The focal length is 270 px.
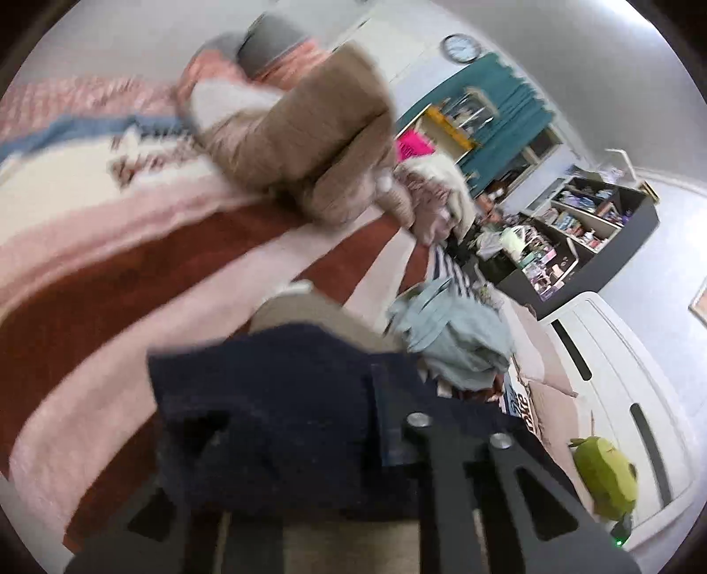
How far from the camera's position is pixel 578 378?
37.16 inches

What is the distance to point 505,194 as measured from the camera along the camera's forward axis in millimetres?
2555

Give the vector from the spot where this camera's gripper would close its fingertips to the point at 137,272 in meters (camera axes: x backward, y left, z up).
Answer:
(-0.044, 0.181, 0.056)

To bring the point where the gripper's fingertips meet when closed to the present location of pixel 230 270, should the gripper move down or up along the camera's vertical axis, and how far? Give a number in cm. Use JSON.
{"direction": "up", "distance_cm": 6.4}

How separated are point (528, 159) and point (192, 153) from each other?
10.926ft

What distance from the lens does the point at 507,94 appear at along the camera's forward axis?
1905mm

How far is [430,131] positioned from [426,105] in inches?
11.90

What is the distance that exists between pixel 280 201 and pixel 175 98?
1.275ft

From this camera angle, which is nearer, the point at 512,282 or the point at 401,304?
the point at 401,304

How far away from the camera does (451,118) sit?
216.6 centimetres

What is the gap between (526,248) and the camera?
6.691 feet

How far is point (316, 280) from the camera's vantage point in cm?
36.3

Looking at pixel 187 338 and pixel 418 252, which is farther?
pixel 418 252

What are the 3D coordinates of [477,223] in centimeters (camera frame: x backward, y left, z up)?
(-255.2, -131.1, 78.5)

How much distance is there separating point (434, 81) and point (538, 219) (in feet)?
6.006

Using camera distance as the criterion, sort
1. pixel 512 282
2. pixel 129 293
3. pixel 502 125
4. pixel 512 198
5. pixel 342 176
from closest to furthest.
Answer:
pixel 129 293 → pixel 342 176 → pixel 512 282 → pixel 502 125 → pixel 512 198

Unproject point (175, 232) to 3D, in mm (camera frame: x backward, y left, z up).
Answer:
(-230, 182, 67)

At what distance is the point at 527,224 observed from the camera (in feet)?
7.511

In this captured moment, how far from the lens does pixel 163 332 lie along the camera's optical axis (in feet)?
0.552

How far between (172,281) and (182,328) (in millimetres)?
48

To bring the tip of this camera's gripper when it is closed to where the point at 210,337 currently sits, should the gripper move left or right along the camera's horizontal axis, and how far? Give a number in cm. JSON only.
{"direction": "left", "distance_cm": 11.6}

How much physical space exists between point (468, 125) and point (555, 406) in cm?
259.1

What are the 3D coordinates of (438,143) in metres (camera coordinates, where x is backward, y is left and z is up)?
(-2.349, -0.886, 1.582)

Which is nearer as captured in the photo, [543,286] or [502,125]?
[543,286]

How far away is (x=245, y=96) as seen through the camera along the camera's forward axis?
1.299ft

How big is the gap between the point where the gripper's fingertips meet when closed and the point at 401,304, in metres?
0.348

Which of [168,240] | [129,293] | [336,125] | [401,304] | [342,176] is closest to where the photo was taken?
[129,293]
